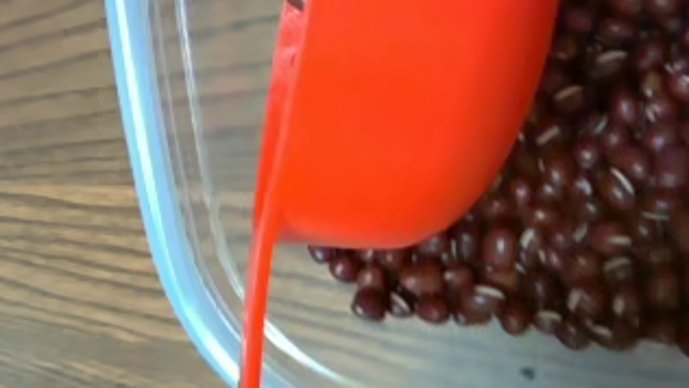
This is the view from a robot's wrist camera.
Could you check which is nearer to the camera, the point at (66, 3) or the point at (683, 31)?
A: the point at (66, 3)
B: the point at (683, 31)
B: the point at (683, 31)
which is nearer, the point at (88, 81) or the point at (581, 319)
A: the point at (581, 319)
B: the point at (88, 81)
A: the point at (581, 319)
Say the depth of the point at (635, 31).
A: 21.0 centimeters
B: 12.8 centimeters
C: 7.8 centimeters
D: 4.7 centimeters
B: 12.8 centimeters
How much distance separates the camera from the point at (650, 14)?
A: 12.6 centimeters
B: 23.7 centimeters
A: 12.6 centimeters
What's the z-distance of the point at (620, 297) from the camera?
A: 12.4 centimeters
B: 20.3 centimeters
A: 12.4 centimeters
